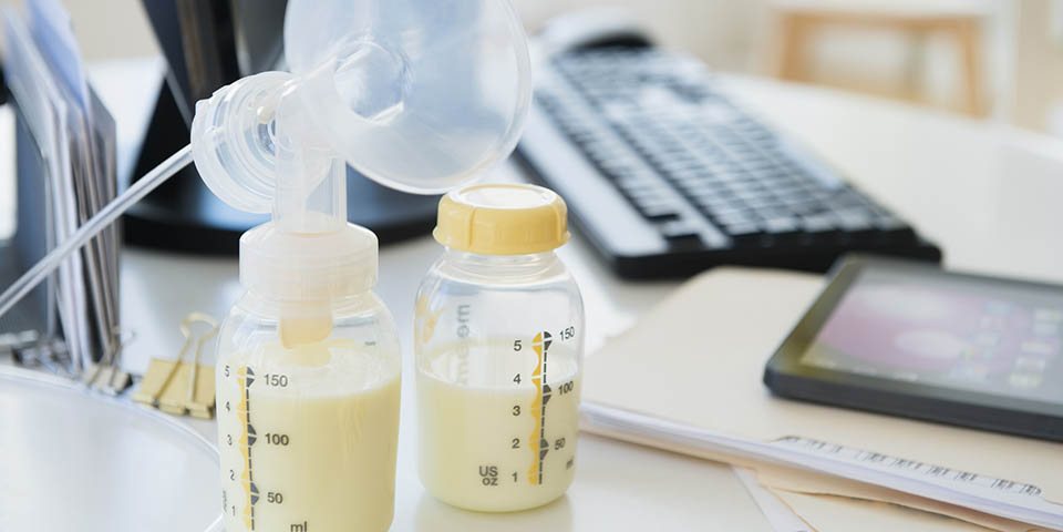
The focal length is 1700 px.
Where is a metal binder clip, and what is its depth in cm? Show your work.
Location: (182, 376)
Endpoints: (167, 412), (207, 315)
Size in the image = √((207 - 167)² + (412 - 315)²) = 105 px
Actual size ≈ 4.3 cm
Depth = focal length · actual size / size in the image = 1700 · 4.3 / 105 = 69.6 cm
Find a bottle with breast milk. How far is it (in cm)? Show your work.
Location: (498, 353)
Endpoints: (494, 510), (503, 184)
Size in the image = √((503 - 494)² + (510 - 184)²) = 326 px
Actual size ≈ 11.8 cm
Depth = focal length · actual size / size in the image = 1700 · 11.8 / 326 = 61.5 cm
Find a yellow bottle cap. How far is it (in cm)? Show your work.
Location: (502, 220)
Endpoints: (436, 222), (566, 220)
Size in the image = √((566 - 436)² + (222 - 220)²) = 130 px
Actual size ≈ 4.6 cm
Depth = focal length · actual size / size in the image = 1700 · 4.6 / 130 = 60.2 cm
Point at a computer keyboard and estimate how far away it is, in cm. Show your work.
Location: (690, 171)
Endpoints: (534, 108), (939, 257)
Size in the image = √((939 - 534)² + (257 - 108)²) = 432 px
Actual size ≈ 25.1 cm
Depth = focal length · actual size / size in the image = 1700 · 25.1 / 432 = 98.8 cm
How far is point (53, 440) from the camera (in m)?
0.67
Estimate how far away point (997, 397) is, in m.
0.69
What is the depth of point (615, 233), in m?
0.89
